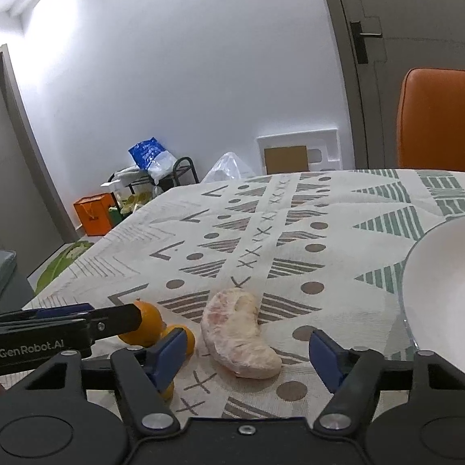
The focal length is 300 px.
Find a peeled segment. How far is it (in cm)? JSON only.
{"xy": [240, 334], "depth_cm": 20.4}
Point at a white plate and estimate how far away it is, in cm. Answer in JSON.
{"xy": [441, 285], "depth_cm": 18.7}
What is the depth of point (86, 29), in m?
1.462
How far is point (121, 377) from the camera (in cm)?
7.3
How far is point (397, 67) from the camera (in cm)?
114.7
